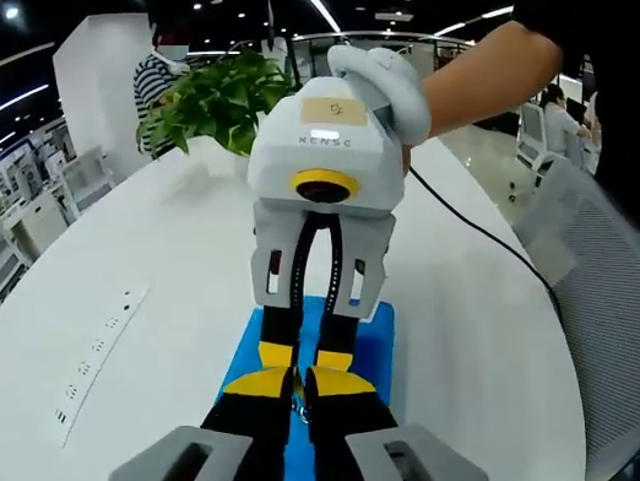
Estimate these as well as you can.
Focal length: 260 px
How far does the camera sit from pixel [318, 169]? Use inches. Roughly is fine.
4 inches
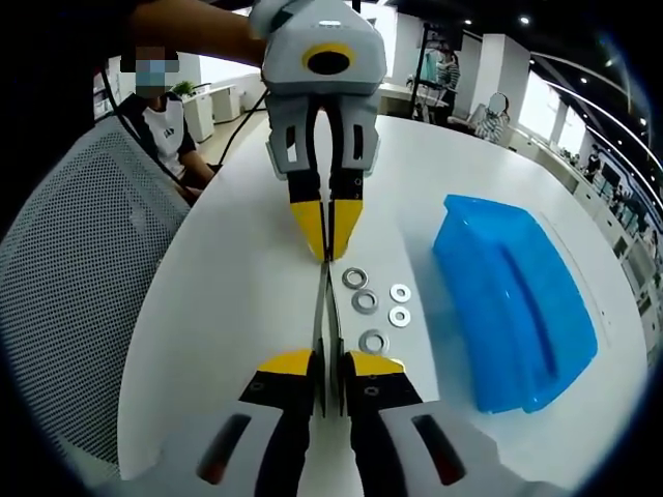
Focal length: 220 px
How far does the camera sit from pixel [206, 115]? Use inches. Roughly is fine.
92 inches
